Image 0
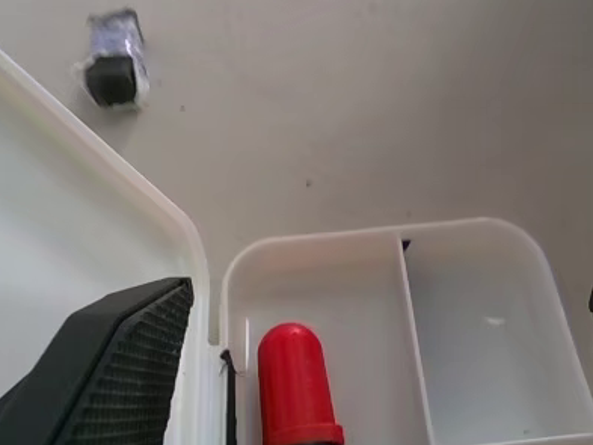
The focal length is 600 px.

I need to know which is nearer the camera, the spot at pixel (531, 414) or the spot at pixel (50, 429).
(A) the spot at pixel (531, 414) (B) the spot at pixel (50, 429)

B

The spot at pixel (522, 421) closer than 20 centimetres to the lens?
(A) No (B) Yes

B

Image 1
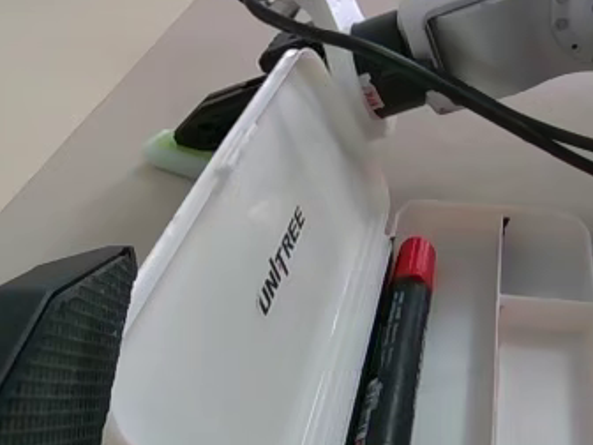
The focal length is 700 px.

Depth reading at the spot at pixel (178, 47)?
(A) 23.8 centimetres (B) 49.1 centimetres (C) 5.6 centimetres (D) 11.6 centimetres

B

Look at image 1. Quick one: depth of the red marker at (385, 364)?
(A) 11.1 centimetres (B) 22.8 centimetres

B

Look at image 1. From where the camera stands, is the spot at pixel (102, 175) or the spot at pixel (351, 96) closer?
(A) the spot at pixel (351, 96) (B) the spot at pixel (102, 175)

A

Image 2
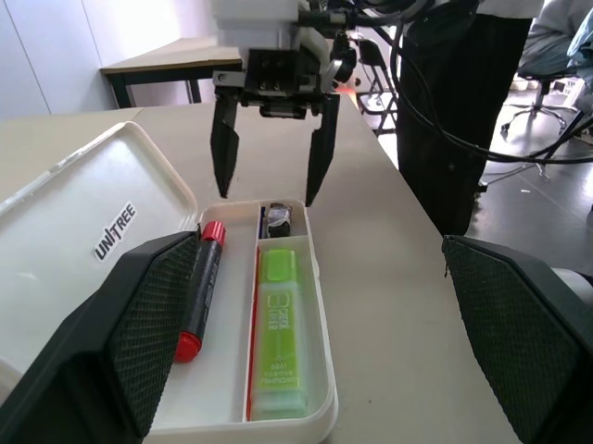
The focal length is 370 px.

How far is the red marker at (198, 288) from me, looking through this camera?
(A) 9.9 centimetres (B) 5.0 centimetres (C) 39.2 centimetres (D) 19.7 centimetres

D

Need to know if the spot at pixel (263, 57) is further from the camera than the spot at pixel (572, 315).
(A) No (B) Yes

B

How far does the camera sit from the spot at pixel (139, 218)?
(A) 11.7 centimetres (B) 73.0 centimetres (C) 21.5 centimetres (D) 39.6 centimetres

C

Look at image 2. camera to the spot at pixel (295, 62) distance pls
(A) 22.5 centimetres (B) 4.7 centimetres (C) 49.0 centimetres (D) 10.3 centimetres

A

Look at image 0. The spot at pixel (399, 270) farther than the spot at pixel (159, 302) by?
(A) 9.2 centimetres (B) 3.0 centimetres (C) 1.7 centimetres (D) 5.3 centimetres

A

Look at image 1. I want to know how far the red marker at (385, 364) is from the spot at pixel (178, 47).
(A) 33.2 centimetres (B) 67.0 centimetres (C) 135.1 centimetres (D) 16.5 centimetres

A

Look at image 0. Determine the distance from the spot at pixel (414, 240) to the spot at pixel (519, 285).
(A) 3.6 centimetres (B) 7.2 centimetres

A

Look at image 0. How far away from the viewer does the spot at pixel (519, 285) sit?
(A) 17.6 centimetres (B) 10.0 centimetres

A

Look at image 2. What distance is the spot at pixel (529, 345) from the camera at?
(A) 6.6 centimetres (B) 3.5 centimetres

A

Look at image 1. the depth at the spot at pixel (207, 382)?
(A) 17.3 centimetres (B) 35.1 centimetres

A

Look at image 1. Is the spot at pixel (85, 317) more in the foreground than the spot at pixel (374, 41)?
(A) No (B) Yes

B

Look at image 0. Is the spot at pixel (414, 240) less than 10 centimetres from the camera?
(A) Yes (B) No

B

